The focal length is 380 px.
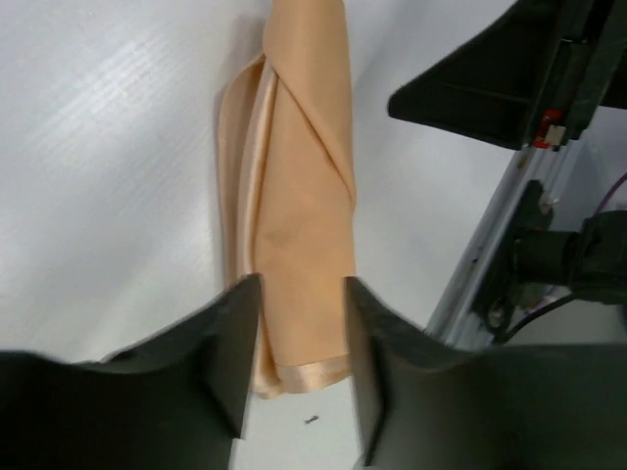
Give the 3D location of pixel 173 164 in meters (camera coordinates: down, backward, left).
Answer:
(-0.044, -0.223, 0.083)

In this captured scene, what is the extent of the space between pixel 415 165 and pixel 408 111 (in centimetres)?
12.6

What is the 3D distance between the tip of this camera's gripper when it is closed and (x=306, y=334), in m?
0.100

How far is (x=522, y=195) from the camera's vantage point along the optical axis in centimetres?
46.6

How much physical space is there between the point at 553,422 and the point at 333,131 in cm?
22.5

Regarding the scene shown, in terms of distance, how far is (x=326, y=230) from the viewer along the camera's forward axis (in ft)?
0.807

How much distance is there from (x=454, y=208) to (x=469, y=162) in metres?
0.056

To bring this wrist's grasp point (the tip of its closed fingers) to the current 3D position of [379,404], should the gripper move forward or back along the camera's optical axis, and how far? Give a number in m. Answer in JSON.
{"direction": "back", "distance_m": 0.084}

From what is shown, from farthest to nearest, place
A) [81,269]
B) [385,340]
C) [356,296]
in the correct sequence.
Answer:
1. [81,269]
2. [356,296]
3. [385,340]

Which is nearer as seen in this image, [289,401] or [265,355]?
[265,355]

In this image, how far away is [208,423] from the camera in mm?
77

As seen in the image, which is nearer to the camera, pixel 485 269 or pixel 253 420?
pixel 253 420

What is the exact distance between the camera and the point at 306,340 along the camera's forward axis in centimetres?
23.9

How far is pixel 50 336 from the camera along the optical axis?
0.626 ft

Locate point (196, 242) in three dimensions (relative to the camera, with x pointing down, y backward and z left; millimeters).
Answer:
(1, -233, 73)

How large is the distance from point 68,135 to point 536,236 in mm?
451

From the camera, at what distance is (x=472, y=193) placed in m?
0.409

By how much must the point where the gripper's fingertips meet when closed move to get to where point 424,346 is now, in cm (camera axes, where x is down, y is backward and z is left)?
(0.6, 7.0, -2.8)

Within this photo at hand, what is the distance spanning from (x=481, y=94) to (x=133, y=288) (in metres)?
0.219

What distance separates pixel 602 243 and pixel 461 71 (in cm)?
26.7

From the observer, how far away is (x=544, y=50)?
182 mm

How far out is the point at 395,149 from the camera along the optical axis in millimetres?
334

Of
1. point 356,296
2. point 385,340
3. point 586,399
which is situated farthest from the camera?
point 356,296

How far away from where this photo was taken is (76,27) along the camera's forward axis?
0.191m

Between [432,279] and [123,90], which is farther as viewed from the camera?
[432,279]

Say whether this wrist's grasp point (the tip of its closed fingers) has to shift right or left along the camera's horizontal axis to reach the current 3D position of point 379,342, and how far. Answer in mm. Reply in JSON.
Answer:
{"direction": "right", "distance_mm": 19}

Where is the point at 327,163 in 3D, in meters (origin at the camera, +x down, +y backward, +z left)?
(-0.049, -0.244, -0.007)
